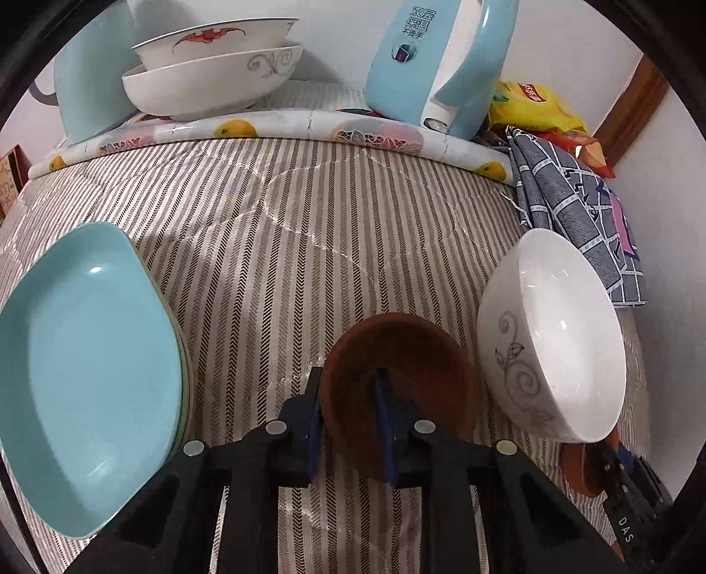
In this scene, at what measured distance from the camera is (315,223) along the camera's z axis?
0.546 feet

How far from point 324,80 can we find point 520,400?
1.384 ft

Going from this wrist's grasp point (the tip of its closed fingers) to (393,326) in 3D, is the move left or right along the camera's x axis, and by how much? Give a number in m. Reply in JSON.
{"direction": "right", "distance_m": 0.020}

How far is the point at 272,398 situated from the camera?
119mm

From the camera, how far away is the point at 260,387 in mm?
120

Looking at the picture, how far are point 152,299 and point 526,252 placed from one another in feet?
0.579

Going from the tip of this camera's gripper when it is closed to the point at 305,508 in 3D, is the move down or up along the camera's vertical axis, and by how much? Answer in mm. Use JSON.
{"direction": "down", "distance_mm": 58}

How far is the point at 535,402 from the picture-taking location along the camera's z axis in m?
0.086

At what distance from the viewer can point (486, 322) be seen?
4.66 inches

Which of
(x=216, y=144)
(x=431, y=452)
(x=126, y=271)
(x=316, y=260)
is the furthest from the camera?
(x=216, y=144)

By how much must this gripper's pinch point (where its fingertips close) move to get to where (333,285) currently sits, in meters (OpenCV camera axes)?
(-0.008, -0.047, 0.020)

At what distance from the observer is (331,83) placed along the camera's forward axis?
28.4 cm

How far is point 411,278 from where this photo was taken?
0.537 ft

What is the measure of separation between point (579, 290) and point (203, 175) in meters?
0.285

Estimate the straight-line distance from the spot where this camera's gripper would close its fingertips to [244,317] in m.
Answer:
0.061

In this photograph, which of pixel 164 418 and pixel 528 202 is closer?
pixel 164 418

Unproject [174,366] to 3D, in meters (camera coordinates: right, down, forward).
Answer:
(-0.060, 0.021, 0.079)

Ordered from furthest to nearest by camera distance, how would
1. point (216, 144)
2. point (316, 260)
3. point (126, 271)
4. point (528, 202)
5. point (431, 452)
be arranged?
point (528, 202) → point (216, 144) → point (316, 260) → point (126, 271) → point (431, 452)

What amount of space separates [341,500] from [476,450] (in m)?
0.073

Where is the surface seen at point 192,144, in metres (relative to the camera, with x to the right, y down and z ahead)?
(-0.141, -0.146, 0.182)

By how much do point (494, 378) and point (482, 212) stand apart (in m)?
0.164

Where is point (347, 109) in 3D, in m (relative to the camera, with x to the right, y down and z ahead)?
(-0.002, -0.224, 0.248)

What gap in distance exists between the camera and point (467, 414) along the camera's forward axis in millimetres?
103

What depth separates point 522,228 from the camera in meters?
0.218

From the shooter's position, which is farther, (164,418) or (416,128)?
(416,128)
